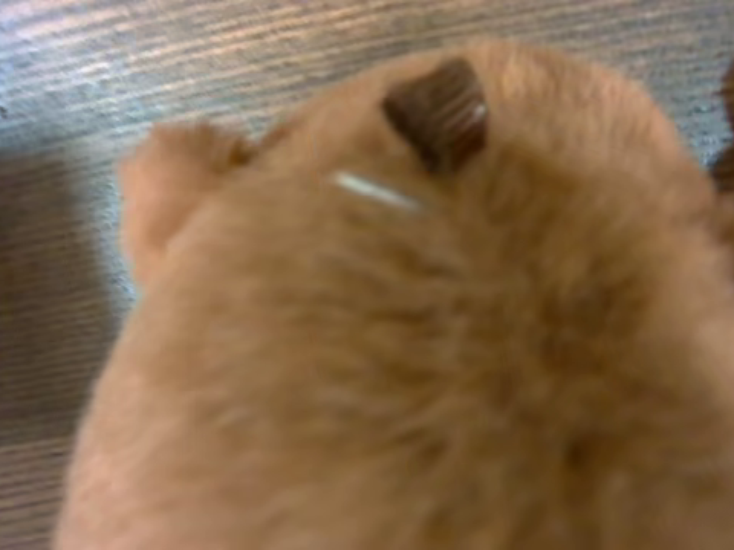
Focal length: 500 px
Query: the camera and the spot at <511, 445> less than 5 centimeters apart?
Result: no
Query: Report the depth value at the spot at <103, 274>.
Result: 10.5 centimeters
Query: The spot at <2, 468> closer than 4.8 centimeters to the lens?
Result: no
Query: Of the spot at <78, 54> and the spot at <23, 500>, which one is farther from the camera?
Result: the spot at <23, 500>
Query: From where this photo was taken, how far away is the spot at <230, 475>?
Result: 6.4 centimeters
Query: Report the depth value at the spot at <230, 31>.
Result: 9.2 centimeters
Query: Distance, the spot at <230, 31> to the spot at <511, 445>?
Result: 8.5 centimeters
